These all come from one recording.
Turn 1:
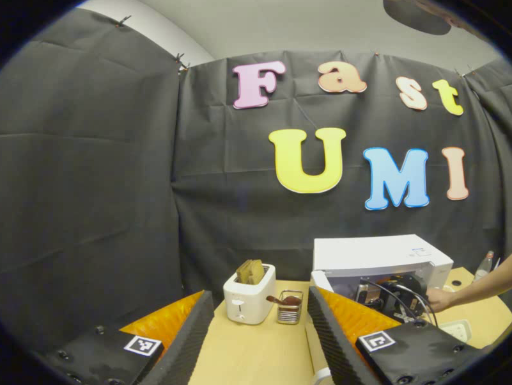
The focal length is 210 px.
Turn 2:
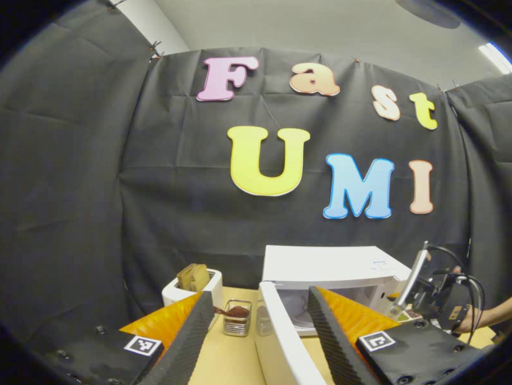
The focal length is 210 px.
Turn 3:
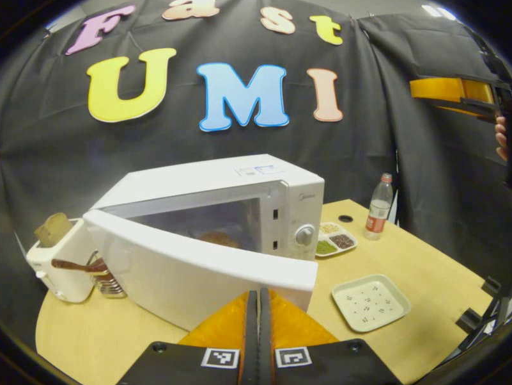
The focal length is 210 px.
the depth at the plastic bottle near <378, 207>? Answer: 527 millimetres
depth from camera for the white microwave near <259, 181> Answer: 355 millimetres
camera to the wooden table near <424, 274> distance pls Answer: 371 millimetres
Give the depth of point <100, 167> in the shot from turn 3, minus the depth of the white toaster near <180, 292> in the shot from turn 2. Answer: 80 millimetres
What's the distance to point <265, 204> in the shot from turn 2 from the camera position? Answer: 808 millimetres
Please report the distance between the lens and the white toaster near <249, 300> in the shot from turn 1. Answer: 515 millimetres
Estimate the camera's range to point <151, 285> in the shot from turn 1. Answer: 693 millimetres
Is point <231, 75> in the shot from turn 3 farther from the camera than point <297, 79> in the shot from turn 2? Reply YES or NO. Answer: NO
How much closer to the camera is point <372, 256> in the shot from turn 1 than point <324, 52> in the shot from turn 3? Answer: 251 millimetres
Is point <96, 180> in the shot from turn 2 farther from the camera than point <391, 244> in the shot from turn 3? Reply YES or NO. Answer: YES
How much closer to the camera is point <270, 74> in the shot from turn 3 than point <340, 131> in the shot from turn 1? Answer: 143 millimetres
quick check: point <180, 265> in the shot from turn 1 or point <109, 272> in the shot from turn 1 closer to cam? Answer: point <109, 272> in the shot from turn 1
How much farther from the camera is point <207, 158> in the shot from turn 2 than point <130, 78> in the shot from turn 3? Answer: 306 millimetres
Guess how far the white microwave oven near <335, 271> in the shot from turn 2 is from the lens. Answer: 458 millimetres
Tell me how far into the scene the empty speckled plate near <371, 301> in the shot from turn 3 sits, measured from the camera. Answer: 336 millimetres
